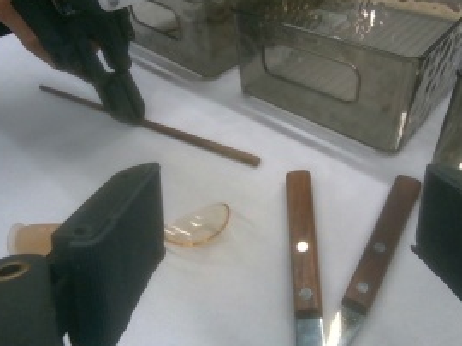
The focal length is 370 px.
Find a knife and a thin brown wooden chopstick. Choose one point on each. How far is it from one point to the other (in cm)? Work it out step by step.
Knife: pixel (370, 269), depth: about 19.1 cm
Thin brown wooden chopstick: pixel (185, 137), depth: about 29.3 cm
Offset across the image: about 13.6 cm
Depth offset = 29.3 - 19.1 = 10.2 cm
Distance = sqrt(offset across the image^2 + depth offset^2) = sqrt(13.6^2 + 10.2^2) = 17.0 cm
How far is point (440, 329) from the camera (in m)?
0.176
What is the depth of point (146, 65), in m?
0.388
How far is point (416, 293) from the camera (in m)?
0.190
